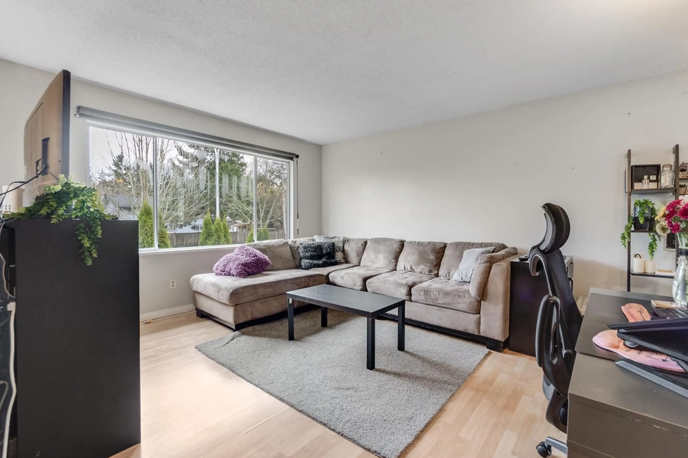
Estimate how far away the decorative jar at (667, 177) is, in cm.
258.0
